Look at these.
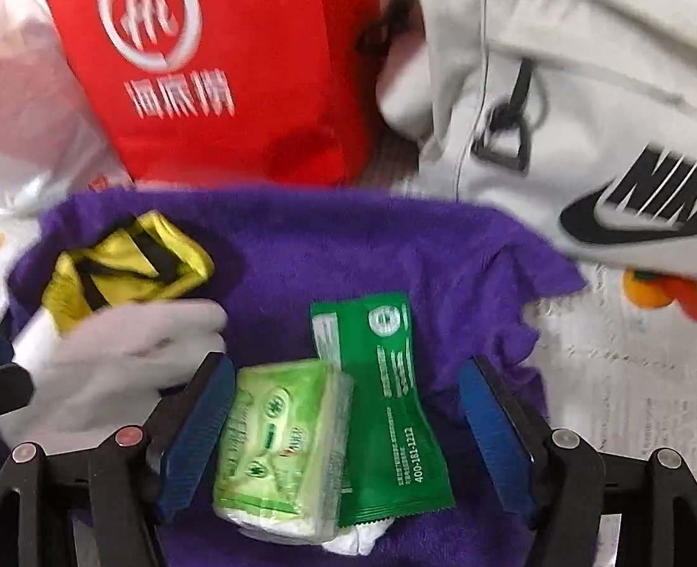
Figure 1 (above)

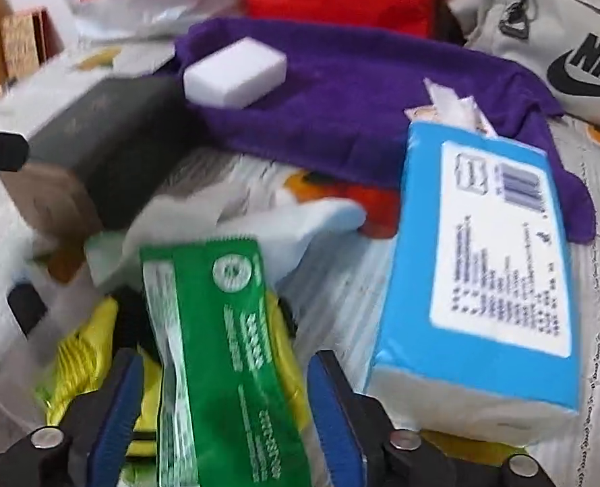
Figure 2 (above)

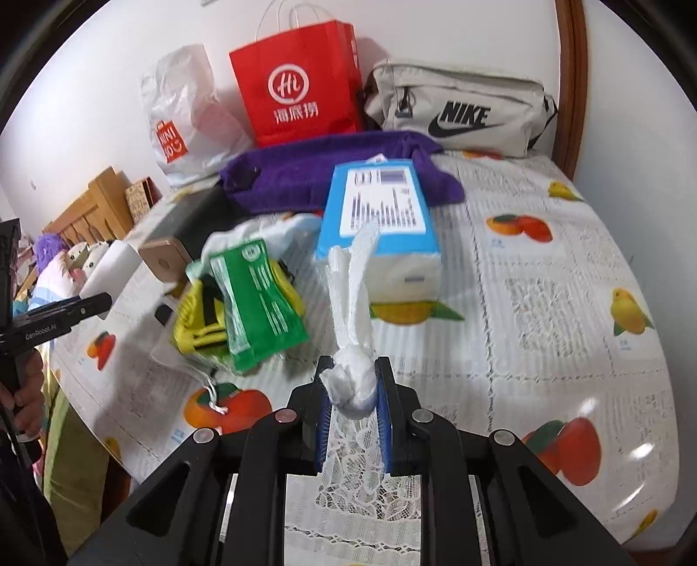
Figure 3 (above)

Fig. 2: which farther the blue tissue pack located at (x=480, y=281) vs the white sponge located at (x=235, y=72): The white sponge.
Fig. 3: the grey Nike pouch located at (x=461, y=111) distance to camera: 355 millimeters.
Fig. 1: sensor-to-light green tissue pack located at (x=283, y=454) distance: 140 millimeters.
